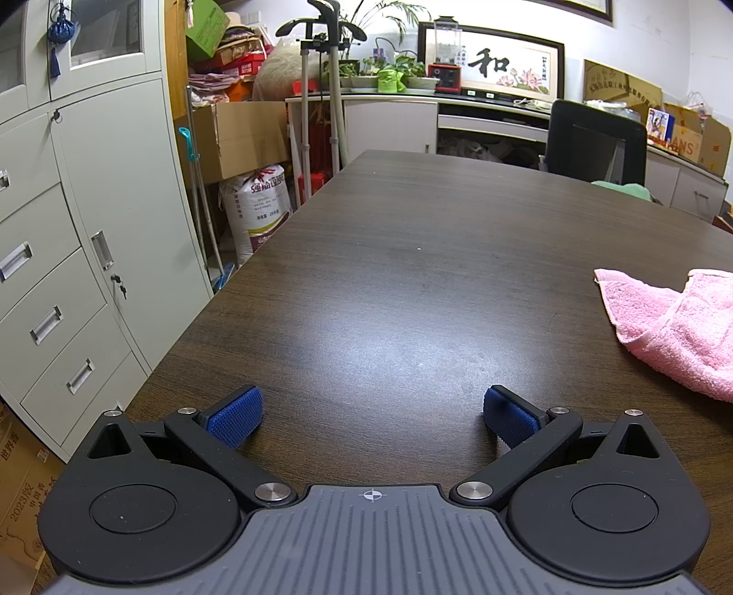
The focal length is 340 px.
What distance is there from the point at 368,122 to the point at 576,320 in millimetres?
1448

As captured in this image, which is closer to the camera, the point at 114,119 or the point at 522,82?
the point at 114,119

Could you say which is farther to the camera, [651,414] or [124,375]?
[124,375]

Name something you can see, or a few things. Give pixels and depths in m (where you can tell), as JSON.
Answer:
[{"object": "pink towel", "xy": [678, 330]}, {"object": "dark table", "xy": [390, 275], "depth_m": 0.244}]

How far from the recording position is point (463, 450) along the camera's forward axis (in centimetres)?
13.9

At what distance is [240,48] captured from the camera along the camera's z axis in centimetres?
141.4

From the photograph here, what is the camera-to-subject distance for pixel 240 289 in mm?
232

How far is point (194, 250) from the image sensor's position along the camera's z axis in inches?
41.96

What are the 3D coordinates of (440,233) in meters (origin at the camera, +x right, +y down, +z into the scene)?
(0.058, -0.069, 0.300)

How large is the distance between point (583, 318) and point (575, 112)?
50.80 inches

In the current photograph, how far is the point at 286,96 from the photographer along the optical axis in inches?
58.44

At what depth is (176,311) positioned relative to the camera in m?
1.013

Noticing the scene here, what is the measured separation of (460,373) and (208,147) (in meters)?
1.363

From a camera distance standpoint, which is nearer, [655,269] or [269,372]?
[269,372]

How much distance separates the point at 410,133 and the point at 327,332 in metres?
1.418

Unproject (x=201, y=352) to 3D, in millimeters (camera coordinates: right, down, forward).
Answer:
(-104, 25, 183)

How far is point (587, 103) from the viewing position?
1.269 metres

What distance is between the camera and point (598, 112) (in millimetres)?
977
